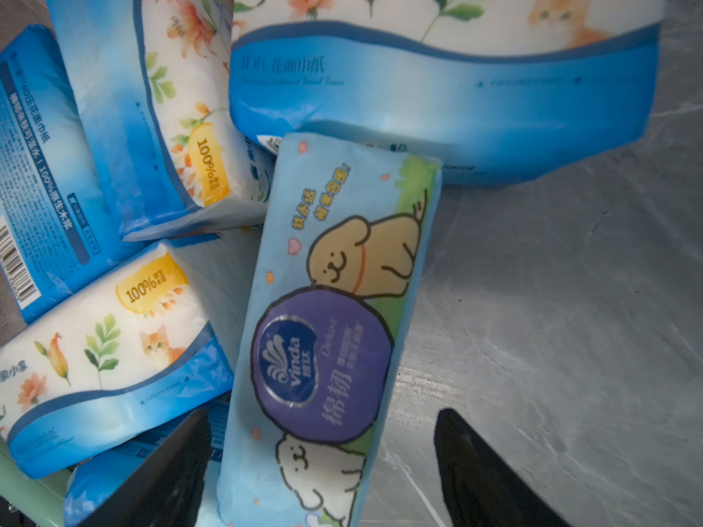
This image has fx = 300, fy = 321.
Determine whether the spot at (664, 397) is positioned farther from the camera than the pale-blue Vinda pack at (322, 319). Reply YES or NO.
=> YES.
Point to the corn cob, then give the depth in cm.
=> I don't see the corn cob anywhere in the frame.
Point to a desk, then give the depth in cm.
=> (596, 319), 18.1 centimetres
